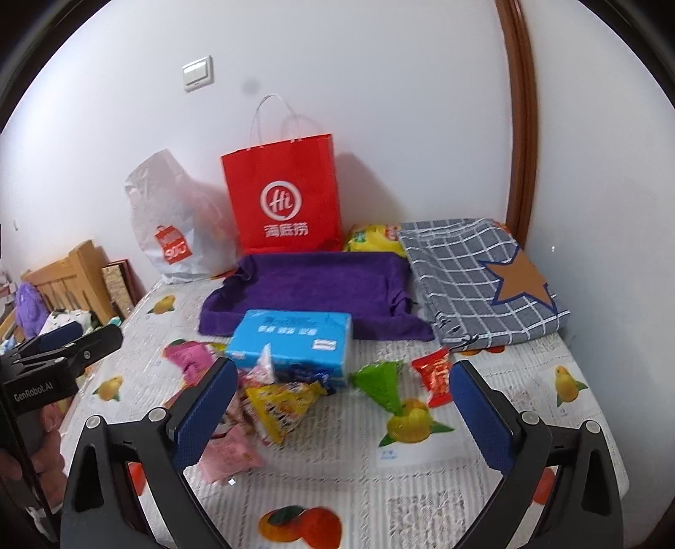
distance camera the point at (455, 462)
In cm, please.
21
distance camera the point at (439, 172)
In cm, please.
56
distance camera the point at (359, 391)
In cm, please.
31
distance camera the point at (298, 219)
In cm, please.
52
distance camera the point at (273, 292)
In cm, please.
50
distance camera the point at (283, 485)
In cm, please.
21
